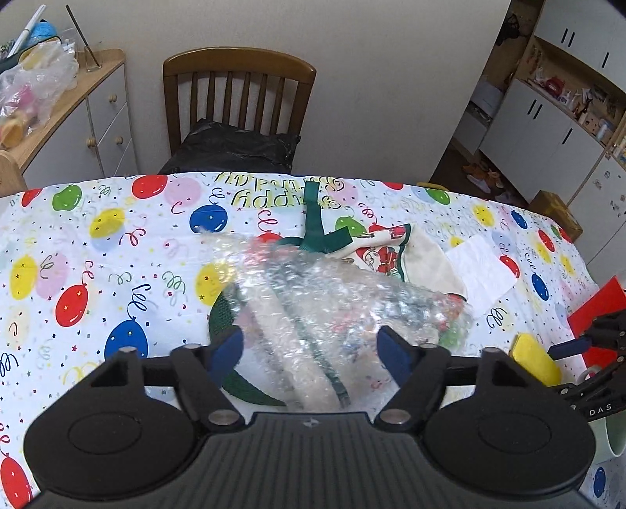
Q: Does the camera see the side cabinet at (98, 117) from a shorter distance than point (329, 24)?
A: yes
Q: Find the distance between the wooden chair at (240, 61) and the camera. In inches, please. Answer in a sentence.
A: Judging by eye, the wooden chair at (240, 61) is 27.4 inches from the camera.
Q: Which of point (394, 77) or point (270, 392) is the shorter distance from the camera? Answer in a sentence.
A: Between point (394, 77) and point (270, 392), the one more in the foreground is point (270, 392).
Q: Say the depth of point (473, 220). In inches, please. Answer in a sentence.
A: From the viewpoint of this photo, point (473, 220) is 15.2 inches away.
